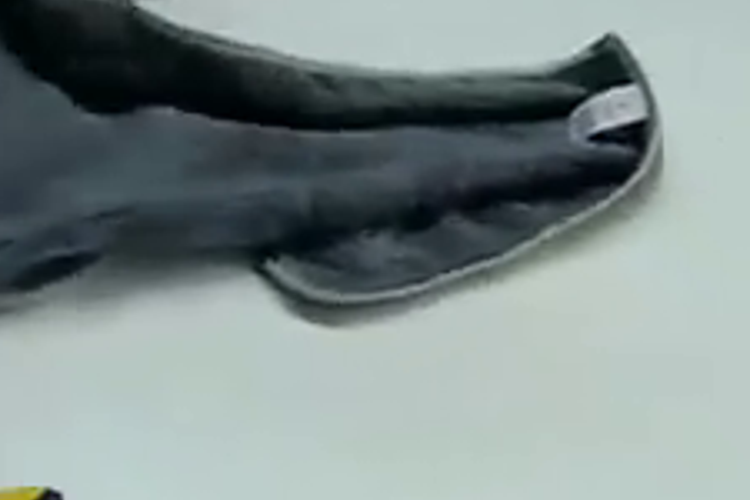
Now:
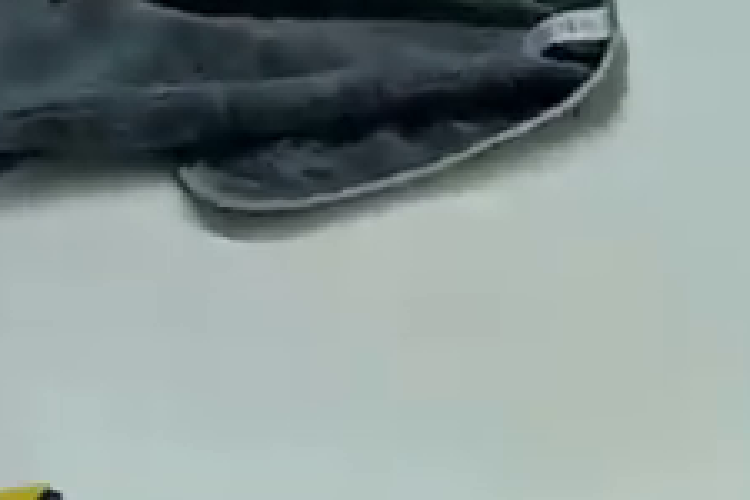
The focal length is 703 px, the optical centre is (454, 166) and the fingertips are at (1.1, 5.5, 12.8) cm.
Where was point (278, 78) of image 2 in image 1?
[351, 170]
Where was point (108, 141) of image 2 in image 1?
[193, 241]
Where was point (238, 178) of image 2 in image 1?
[323, 268]
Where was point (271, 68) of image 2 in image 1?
[333, 159]
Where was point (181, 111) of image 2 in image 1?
[268, 209]
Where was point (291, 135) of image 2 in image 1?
[369, 225]
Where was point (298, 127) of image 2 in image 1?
[374, 218]
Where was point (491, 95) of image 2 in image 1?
[547, 183]
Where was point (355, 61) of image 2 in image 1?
[409, 150]
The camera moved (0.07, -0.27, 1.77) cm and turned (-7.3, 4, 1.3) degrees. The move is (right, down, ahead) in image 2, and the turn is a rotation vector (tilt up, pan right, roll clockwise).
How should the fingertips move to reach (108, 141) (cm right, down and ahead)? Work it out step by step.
In image 1: (193, 241)
Lens distortion: too large to triangulate
Depth by eye ≈ 27.8 cm
Right of the camera ≈ -15.0 cm
Down from the camera ≈ -1.1 cm
From the fingertips = (right, down, depth) - fingertips = (-15.0, -1.1, 27.8) - (1.1, 5.5, 12.8) = (-16.1, -6.6, 15.0) cm
Between the fingers? no
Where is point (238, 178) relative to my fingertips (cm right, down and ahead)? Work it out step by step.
In image 1: (323, 268)
Lens distortion: too large to triangulate
Depth by eye ≈ 28.3 cm
Right of the camera ≈ -9.0 cm
Down from the camera ≈ 0.5 cm
From the fingertips = (right, down, depth) - fingertips = (-9.0, 0.5, 28.3) - (1.1, 5.5, 12.8) = (-10.1, -5.0, 15.5) cm
Between the fingers? no
